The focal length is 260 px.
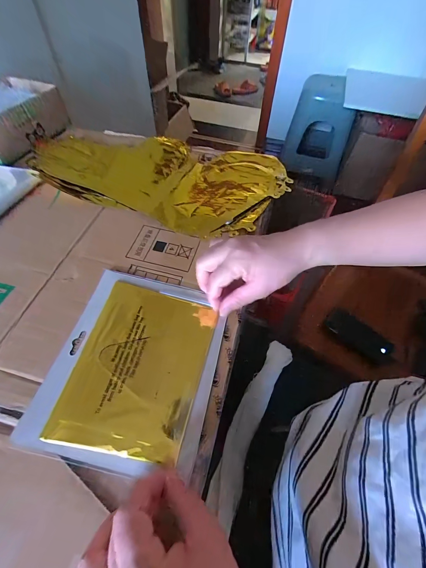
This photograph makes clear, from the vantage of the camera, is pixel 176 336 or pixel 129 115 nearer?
pixel 176 336

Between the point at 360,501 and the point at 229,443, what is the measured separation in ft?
0.897

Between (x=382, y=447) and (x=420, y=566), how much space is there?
0.078 m

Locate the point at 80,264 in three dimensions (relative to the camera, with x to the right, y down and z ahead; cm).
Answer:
(-17.6, -2.6, 34.6)

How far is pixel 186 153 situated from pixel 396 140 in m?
1.539

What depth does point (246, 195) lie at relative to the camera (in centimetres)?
43.2

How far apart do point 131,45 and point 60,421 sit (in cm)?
138.4

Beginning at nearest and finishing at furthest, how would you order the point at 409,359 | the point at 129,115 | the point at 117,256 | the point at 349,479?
1. the point at 349,479
2. the point at 117,256
3. the point at 409,359
4. the point at 129,115

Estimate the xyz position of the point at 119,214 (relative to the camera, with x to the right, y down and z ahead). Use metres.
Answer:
(-0.143, -0.106, 0.400)

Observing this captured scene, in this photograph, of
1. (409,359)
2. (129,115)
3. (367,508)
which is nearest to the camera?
(367,508)

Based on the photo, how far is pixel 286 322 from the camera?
0.670 meters

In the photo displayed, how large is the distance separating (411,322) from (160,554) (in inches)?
26.10

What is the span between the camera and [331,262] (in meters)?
0.299

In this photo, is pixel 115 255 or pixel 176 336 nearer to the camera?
pixel 176 336

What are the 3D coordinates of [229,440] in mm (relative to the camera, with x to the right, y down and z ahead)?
(28, 272, 453)

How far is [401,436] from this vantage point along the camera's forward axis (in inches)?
7.82

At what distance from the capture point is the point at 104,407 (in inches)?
9.71

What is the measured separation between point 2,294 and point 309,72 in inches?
79.71

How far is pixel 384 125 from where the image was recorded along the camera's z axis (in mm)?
1397

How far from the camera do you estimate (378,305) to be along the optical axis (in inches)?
24.55

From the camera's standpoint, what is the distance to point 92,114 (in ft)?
3.392

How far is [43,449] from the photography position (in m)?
0.229

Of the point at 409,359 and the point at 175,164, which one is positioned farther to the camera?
the point at 409,359
